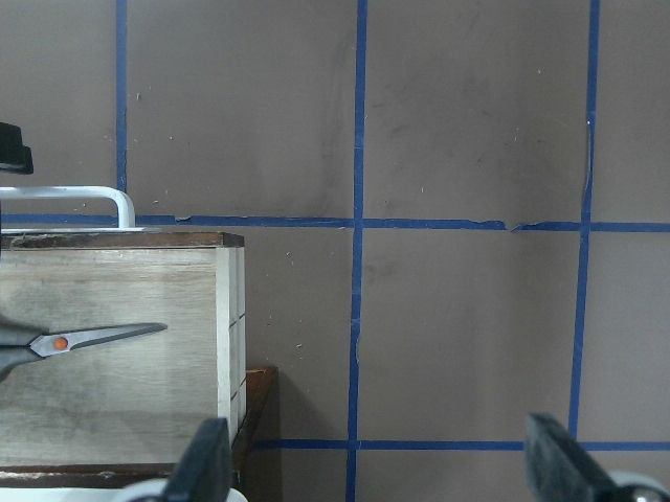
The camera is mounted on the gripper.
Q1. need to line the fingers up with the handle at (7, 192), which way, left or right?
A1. left

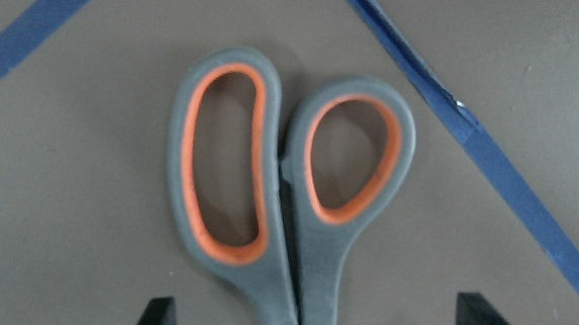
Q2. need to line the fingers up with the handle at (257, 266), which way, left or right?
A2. left

